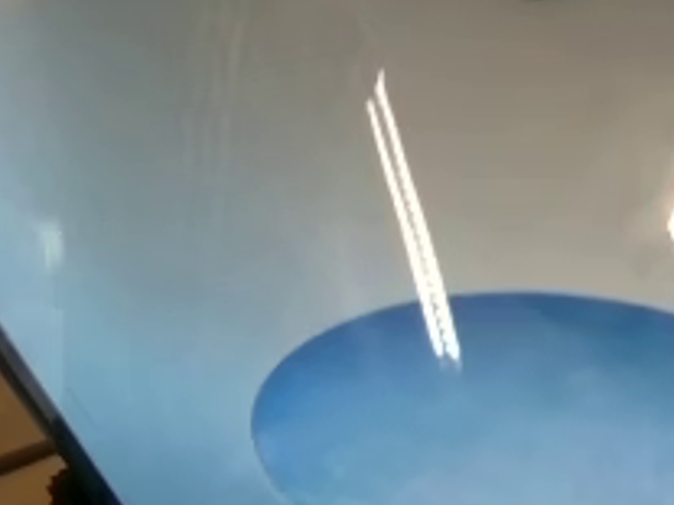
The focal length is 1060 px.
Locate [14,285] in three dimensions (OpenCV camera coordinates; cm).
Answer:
(-2.0, 0.2, 7.6)

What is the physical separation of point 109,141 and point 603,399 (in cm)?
3.6

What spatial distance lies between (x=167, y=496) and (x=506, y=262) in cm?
3.9

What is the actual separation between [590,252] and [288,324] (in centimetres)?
2.1

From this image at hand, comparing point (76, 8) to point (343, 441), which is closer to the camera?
point (76, 8)

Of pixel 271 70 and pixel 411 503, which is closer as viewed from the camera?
pixel 271 70

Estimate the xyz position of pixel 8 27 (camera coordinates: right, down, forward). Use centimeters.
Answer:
(-1.7, -1.2, 6.1)

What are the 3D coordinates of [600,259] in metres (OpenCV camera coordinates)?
(0.016, 0.000, 0.063)

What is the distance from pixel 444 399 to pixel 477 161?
0.070ft

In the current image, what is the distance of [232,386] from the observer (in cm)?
7.9

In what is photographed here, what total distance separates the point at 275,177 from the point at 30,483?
1.370 feet

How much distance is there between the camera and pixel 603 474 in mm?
77

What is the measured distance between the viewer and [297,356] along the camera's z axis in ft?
0.245

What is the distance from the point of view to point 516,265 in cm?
6.5

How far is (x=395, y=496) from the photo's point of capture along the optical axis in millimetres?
84

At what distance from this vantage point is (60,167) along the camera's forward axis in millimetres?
67

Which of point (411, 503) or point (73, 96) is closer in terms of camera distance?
point (73, 96)

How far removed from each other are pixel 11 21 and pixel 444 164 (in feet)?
0.079

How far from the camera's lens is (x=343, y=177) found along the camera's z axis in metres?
0.063

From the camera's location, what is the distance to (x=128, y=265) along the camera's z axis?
72 millimetres

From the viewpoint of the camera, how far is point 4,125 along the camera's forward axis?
6.6cm
